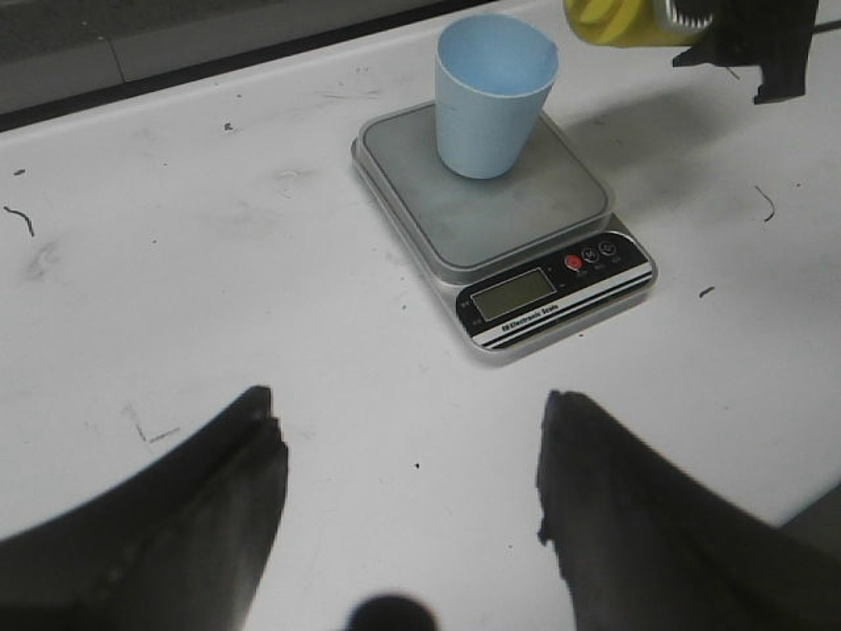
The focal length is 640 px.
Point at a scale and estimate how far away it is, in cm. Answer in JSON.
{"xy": [527, 257], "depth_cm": 42.5}
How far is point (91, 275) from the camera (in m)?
0.419
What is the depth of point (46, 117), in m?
0.490
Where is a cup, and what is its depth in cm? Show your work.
Location: (494, 59)
Opposite edges: (435, 95), (547, 95)
Size in pixels = 547 - 435 = 112 px
Physical size ≈ 6.8 cm
Distance from the camera = focal length * physical size / size in pixels = 640 * 6.8 / 112 = 38.9 cm
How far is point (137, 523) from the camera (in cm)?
7.3
